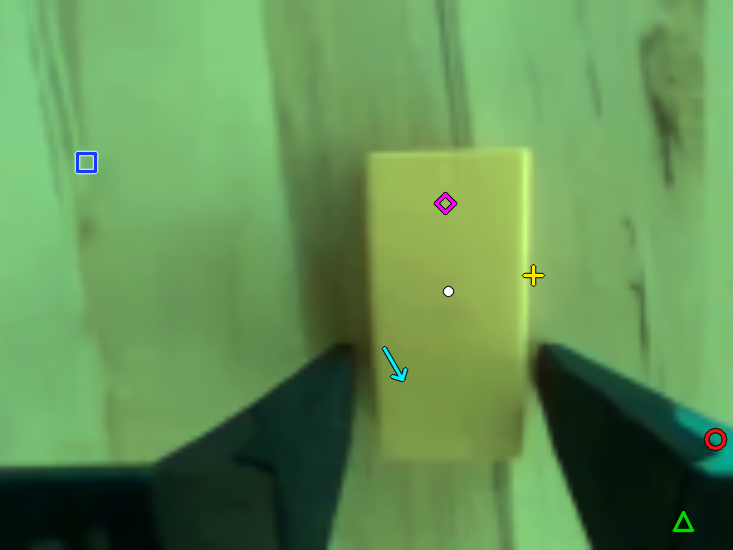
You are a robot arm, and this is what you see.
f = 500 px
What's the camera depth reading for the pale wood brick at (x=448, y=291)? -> Depth: 0.093 meters.
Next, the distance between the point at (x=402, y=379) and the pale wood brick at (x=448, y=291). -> Around 0.020 meters.
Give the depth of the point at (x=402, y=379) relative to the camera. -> 0.098 meters from the camera.
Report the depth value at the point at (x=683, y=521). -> It's roughly 0.058 meters from the lens.
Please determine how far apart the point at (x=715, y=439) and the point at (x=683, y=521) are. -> They're about 0.011 meters apart.
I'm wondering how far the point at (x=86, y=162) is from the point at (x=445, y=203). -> Estimated: 0.079 meters.
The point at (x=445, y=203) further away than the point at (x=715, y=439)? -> yes
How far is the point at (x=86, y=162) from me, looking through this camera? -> That's 0.112 meters.
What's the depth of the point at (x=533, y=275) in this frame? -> Its depth is about 0.104 meters.
